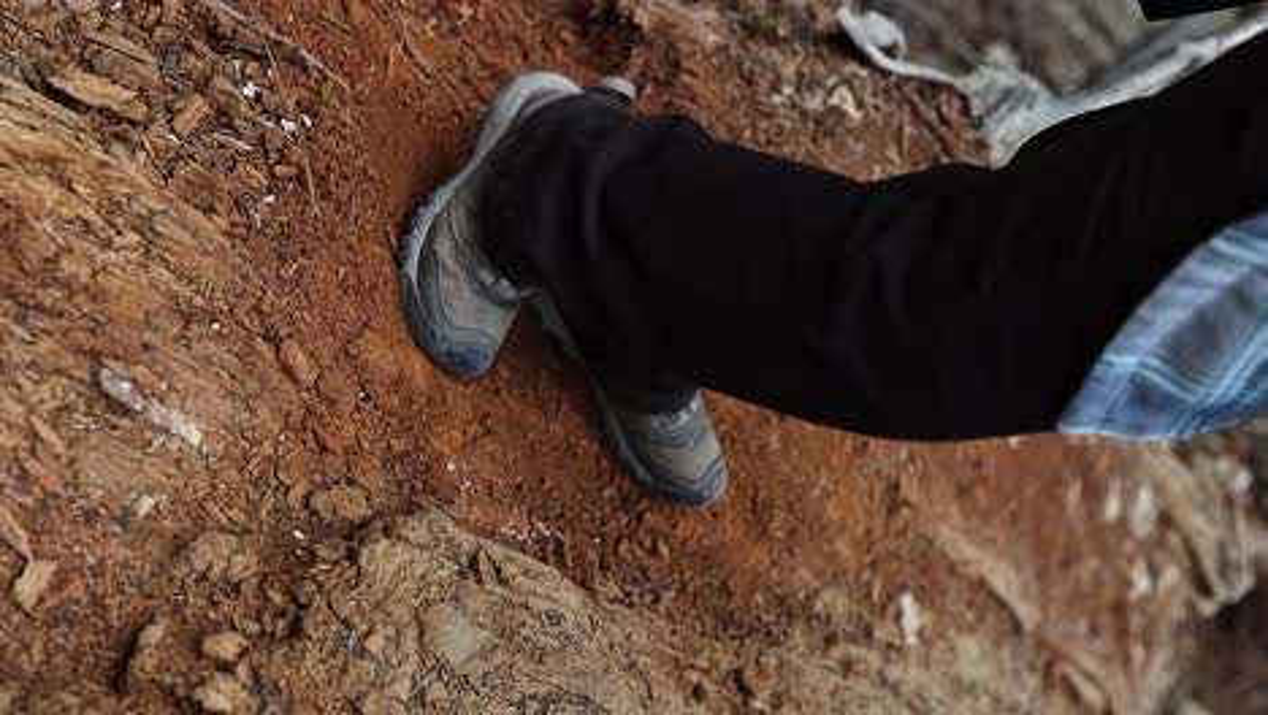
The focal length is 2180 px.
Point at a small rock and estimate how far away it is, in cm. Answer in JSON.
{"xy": [98, 93], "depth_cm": 185.1}
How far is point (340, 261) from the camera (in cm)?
200.9
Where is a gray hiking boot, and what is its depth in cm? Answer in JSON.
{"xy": [456, 255], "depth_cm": 205.2}
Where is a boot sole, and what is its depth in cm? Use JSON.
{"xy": [442, 199], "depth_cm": 205.8}
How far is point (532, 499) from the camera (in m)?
2.160
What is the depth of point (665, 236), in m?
1.927
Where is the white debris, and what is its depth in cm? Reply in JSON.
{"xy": [150, 407], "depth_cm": 180.7}
